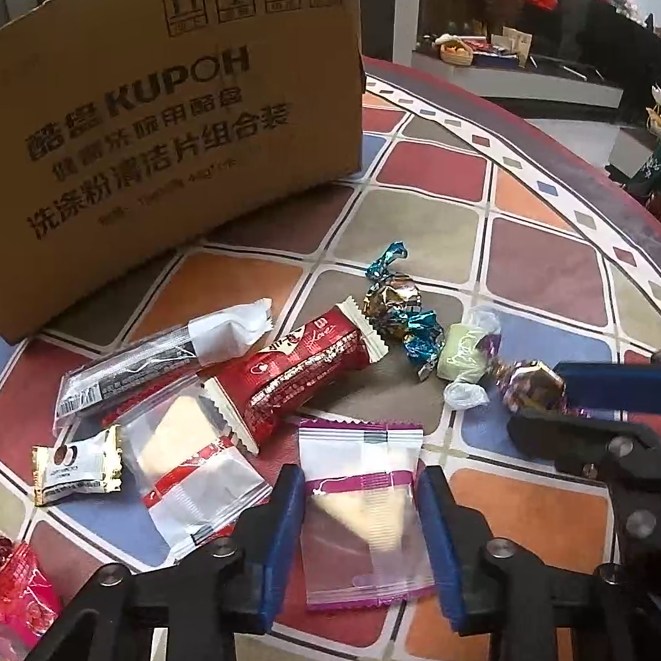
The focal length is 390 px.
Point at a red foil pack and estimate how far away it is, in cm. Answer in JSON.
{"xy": [263, 387], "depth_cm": 12.4}
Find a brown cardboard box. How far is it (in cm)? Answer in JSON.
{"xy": [176, 93], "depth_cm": 11.4}
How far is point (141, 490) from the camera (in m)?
0.119
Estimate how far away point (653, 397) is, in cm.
10.5
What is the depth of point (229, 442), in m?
0.125
